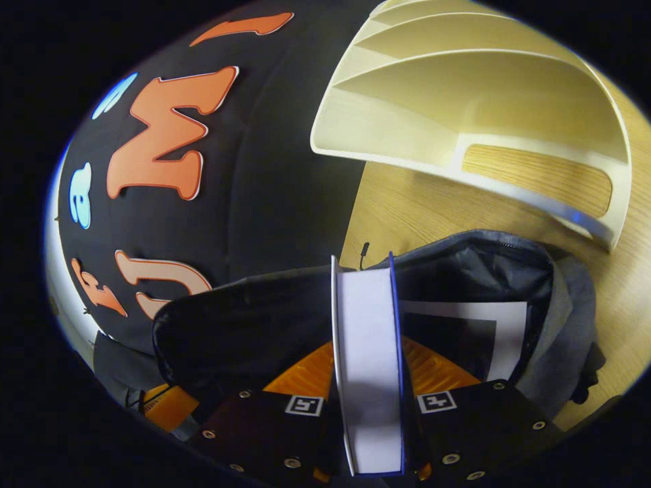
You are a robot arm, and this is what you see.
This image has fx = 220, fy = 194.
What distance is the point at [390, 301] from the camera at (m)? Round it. 0.11 m
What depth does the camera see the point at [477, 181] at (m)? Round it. 0.06 m
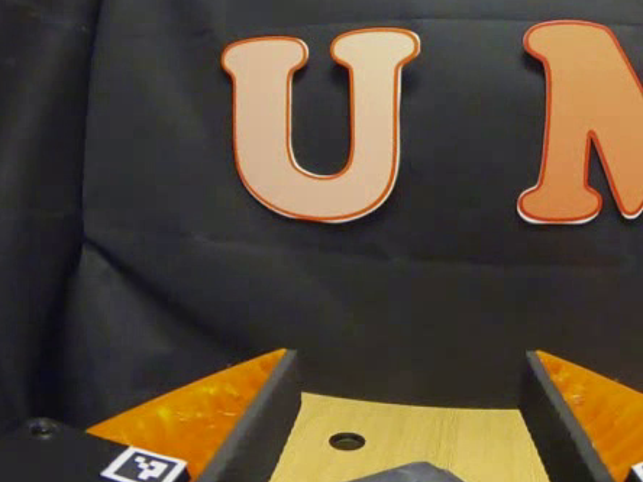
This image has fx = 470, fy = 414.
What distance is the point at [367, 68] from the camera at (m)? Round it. 0.62 m
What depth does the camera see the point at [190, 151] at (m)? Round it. 0.74 m
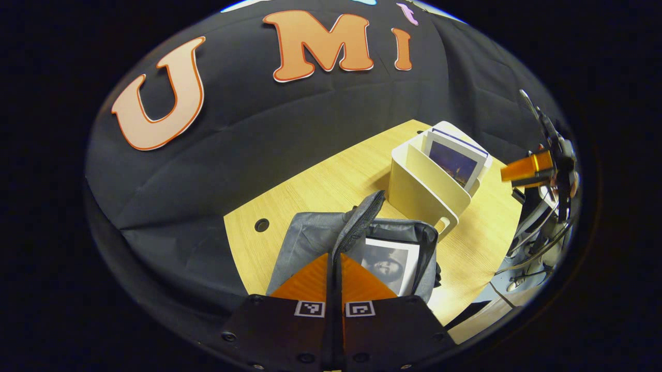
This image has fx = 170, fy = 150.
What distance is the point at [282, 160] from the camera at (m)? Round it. 0.56 m
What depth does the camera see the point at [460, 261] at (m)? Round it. 0.30 m
